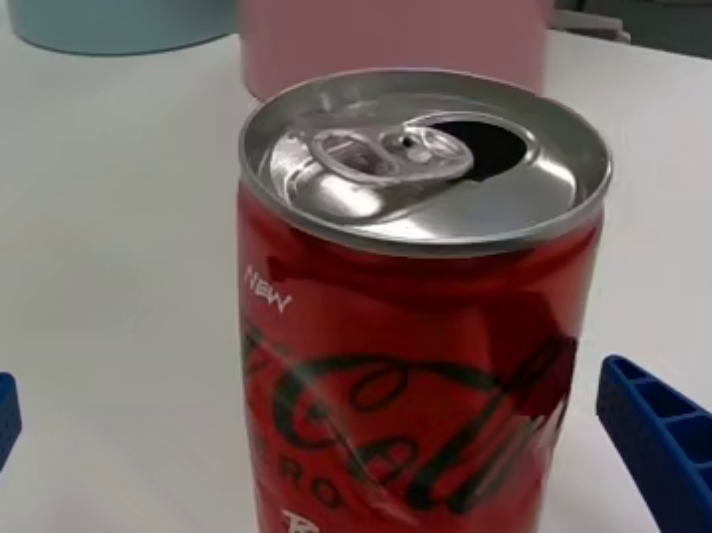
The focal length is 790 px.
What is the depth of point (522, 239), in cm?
9.2
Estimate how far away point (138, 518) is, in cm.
17.4
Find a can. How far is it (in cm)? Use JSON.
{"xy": [412, 301], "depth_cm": 9.3}
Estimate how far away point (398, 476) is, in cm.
10.8
